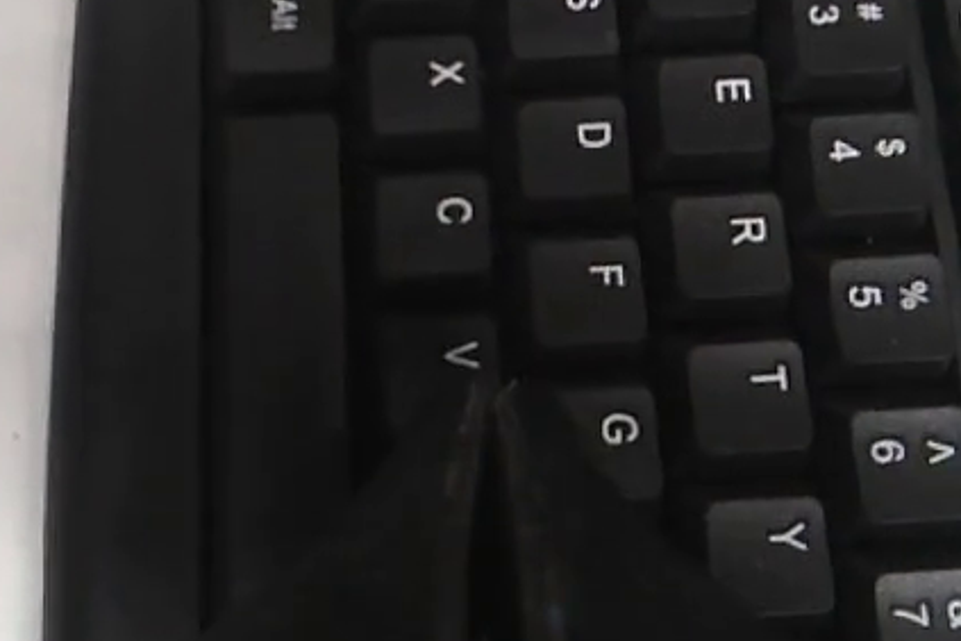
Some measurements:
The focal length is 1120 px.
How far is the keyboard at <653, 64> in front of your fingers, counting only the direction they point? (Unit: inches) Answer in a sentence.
Moving straight along its axis, the tool tip reaches the level of the keyboard at <653, 64> after 1.9 in.
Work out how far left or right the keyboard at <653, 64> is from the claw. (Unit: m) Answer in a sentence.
With respect to the gripper tips, the lateral displacement of the keyboard at <653, 64> is 0.023 m to the right.
